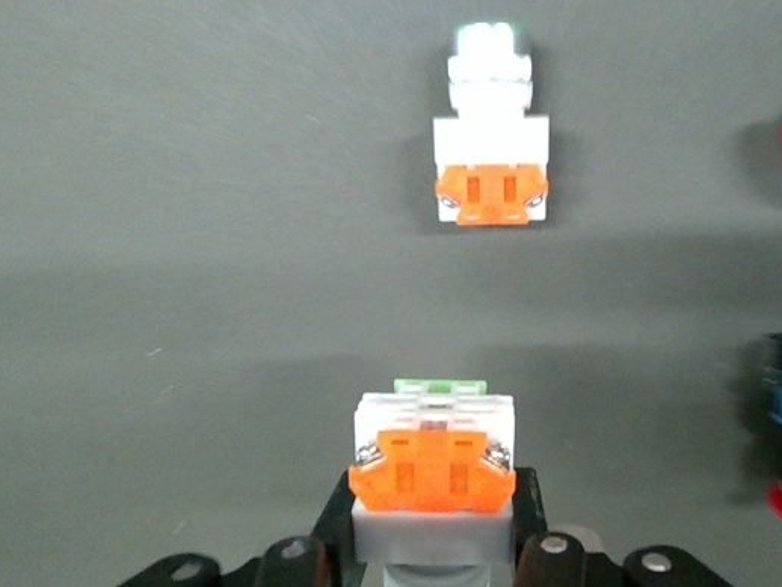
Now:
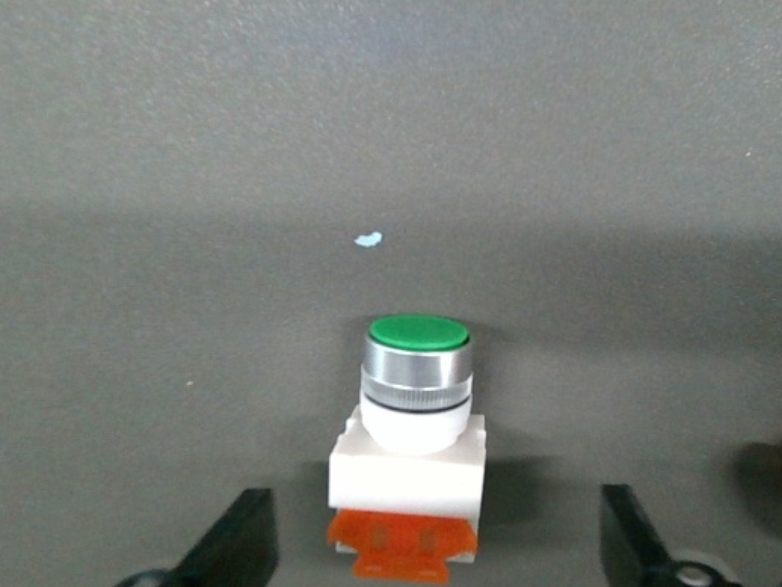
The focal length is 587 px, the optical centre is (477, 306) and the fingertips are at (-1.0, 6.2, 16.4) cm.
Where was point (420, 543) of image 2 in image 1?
[505, 190]
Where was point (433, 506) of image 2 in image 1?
[511, 157]
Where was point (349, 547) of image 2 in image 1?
[452, 199]
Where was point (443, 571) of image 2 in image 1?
[523, 213]
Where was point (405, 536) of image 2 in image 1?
[493, 184]
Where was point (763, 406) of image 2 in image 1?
[761, 89]
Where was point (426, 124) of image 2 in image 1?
out of view
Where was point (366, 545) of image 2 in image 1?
[464, 196]
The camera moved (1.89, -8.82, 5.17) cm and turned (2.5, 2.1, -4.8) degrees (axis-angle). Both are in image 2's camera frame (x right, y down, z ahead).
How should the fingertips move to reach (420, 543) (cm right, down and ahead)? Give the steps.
Match in image 1: (505, 190)
Lens distortion: small
Corrected for the turn = (505, 190) rotated by (-2.5, -2.1, 4.8) degrees = (492, 218)
Parallax in y = 218 - 543 = -325 px
Pixels from centre = 218 - 306 = -88 px
Depth = (focal length × move down - pixels from centre × move ahead) / parallax = (587 × (-8.82) - (-88) × 5.17) / (-325) = (-5177.34 - (-454.96)) / (-325) = -4722.38 / (-325) = 14.5 cm
Right of the camera = (x - centre x) × depth / focal length = (420 - 477) × 14.5 / 587 = -1.4 cm
Down from the camera = (y - centre y) × depth / focal length = (543 - 306) × 14.5 / 587 = 5.9 cm
From the fingertips = (right, down, depth) - fingertips = (-1.4, 5.9, 14.5) - (-1.0, 6.2, 16.4) = (-0.4, -0.3, -1.9) cm
Is that point where the fingertips would close? yes
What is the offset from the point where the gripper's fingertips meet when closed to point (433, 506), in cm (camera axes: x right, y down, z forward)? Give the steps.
Match in image 1: (511, 157)
Lens distortion: small
Corrected for the turn = (511, 157) rotated by (-2.5, -2.1, 4.8) degrees = (500, 187)
Parallax in y = 187 - 506 = -319 px
Pixels from centre = 187 - 306 = -119 px
Depth = (focal length × move down - pixels from centre × move ahead) / parallax = (587 × (-8.82) - (-119) × 5.17) / (-319) = (-5177.34 - (-615.23)) / (-319) = -4562.11 / (-319) = 14.3 cm
Right of the camera = (x - centre x) × depth / focal length = (433 - 477) × 14.3 / 587 = -1.1 cm
Down from the camera = (y - centre y) × depth / focal length = (506 - 306) × 14.3 / 587 = 4.9 cm
From the fingertips = (right, down, depth) - fingertips = (-1.1, 4.9, 14.3) - (-1.0, 6.2, 16.4) = (-0.1, -1.3, -2.1) cm
Is that point where the fingertips would close? maybe
